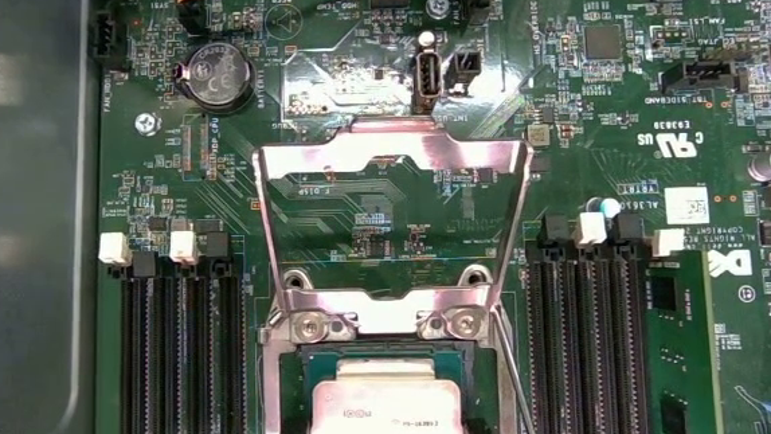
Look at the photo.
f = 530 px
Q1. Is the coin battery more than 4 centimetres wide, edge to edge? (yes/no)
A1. no

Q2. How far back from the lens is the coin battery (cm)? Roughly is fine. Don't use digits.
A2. seventeen centimetres

